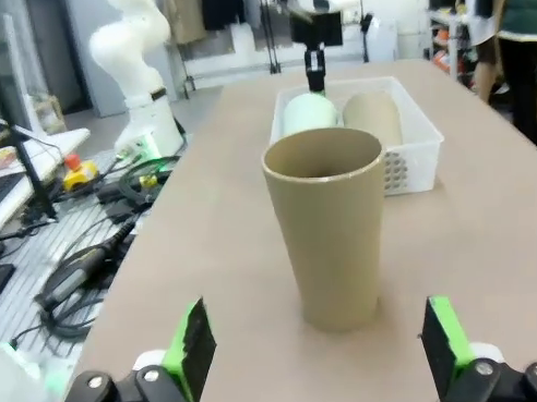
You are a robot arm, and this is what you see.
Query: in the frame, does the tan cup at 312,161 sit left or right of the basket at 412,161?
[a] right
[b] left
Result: b
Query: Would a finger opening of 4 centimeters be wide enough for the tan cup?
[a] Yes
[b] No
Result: b
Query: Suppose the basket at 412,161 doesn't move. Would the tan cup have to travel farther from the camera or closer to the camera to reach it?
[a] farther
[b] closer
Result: a
